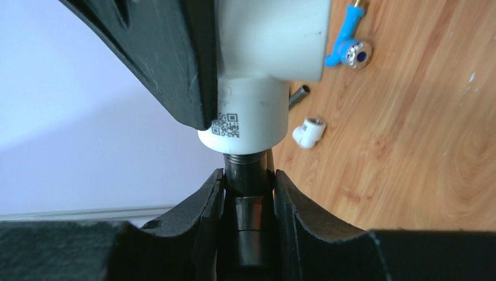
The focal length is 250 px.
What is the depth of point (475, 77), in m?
0.248
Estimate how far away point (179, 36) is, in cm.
6.5
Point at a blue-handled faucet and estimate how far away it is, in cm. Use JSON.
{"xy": [352, 50], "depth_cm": 34.8}
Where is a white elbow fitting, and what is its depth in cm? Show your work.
Position in the image: (307, 134)
Edge pixels: (298, 143), (321, 120)
Apparent span = √((321 - 298)² + (143 - 120)²) = 33 px
Physical span ≈ 5.8 cm
Depth = focal length × physical span / apparent span = 250 × 5.8 / 33 = 43.9 cm
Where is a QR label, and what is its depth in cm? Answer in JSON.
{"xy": [224, 128], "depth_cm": 9.0}
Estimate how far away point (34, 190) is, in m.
0.650
